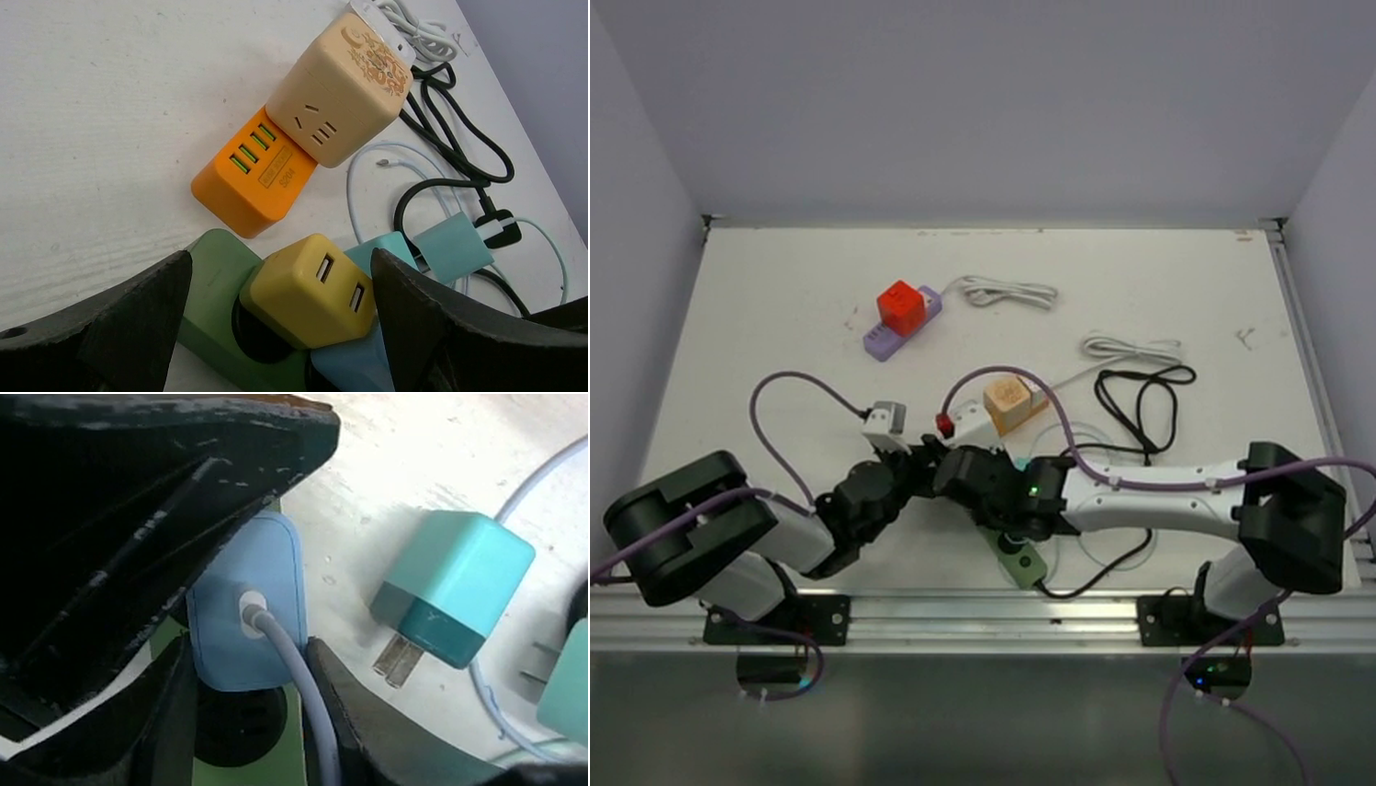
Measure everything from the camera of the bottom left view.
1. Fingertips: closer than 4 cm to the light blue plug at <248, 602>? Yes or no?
Yes
